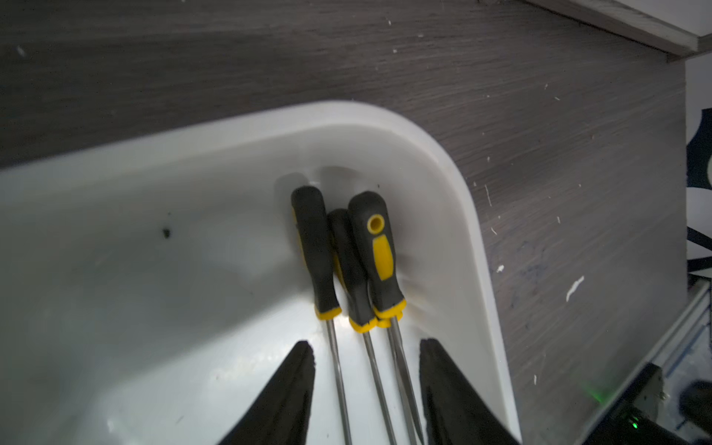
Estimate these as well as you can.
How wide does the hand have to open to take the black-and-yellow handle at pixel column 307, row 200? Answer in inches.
Roughly 0.5in
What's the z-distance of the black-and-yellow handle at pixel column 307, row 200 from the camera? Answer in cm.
Roughly 9.7cm
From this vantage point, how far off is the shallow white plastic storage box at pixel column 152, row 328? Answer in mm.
Roughly 97mm
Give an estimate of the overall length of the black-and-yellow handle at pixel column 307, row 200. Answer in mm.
Roughly 56mm
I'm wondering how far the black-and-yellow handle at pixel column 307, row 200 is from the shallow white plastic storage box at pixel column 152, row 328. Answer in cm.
Roughly 7.7cm
